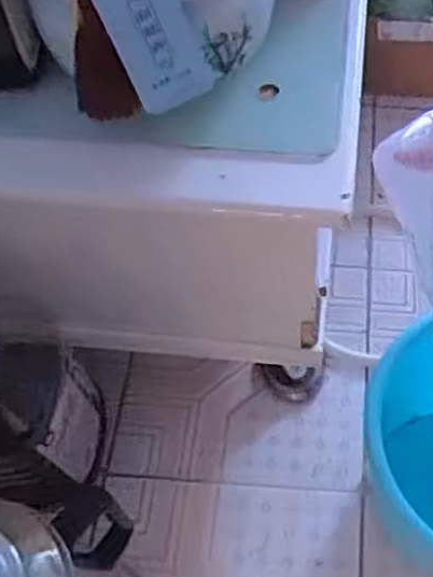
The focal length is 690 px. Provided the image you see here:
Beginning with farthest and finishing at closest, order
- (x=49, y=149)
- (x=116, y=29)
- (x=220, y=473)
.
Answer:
(x=220, y=473), (x=49, y=149), (x=116, y=29)

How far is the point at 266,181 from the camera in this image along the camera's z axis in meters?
0.496

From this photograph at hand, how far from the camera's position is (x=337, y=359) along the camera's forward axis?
0.852m

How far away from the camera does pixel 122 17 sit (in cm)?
42.9

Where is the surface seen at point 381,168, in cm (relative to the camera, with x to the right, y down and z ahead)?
(13.4, -9.8, 54.5)

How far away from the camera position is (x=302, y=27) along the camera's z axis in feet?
1.781

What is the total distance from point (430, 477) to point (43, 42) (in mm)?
467

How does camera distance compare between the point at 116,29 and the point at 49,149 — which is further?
the point at 49,149

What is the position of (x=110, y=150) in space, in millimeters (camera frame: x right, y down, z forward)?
(-76, -102, 515)

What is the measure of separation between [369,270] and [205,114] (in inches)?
18.63

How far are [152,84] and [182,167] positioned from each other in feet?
0.238

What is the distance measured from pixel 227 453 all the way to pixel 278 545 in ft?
0.375

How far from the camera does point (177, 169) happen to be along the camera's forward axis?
506mm

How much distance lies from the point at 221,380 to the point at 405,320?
0.248 meters

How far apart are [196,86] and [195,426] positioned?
1.566 ft

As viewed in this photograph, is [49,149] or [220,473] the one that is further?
[220,473]

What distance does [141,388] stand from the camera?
0.848m

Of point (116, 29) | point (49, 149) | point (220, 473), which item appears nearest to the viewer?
point (116, 29)

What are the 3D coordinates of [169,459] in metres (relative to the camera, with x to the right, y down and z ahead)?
(-0.050, 0.193, 0.818)

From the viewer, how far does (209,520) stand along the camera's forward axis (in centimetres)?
78.7

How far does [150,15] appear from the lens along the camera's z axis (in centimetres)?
43.3

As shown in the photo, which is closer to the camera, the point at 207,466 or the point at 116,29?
the point at 116,29

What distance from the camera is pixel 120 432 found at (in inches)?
32.63
